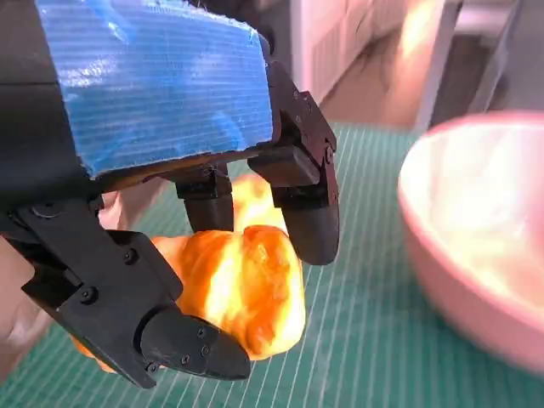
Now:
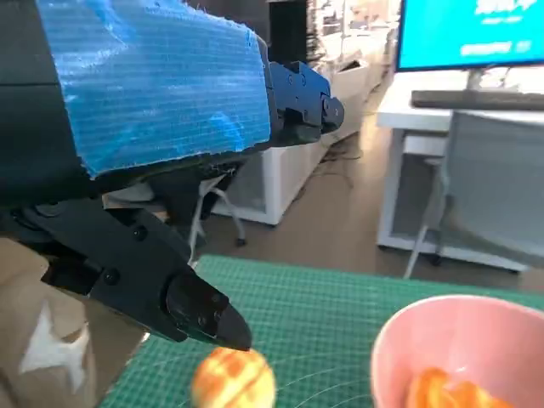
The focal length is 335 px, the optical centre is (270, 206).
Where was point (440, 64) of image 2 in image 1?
out of view
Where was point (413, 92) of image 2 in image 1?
out of view
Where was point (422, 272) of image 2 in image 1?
hidden
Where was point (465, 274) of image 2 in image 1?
hidden
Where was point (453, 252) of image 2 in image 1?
hidden
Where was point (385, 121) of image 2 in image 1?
out of view
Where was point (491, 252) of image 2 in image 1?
out of view
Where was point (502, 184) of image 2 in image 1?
out of view
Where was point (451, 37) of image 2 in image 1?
out of view
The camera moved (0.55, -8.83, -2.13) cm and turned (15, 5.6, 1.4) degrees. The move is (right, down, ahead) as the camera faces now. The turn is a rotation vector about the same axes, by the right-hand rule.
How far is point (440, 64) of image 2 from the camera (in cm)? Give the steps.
Match in image 1: out of view, so can't triangulate
Estimated depth ≈ 100.3 cm
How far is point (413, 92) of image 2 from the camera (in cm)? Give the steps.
Match in image 1: out of view, so can't triangulate
Estimated depth ≈ 112.8 cm
